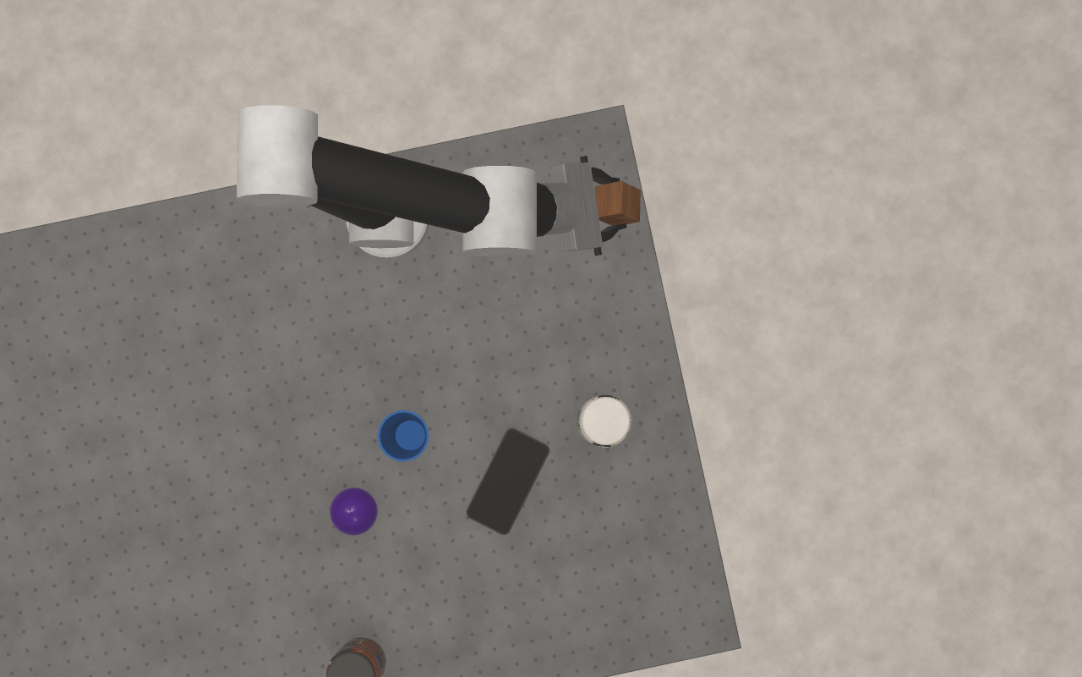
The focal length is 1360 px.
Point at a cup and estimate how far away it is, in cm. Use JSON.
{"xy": [403, 436], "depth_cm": 194.5}
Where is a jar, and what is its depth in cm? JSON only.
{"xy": [603, 421], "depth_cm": 179.9}
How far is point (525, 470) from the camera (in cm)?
193.8
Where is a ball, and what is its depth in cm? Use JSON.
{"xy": [353, 511], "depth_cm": 187.6}
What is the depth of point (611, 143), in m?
1.977
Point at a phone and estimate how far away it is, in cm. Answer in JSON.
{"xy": [507, 481], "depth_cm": 193.7}
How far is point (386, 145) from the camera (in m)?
2.704
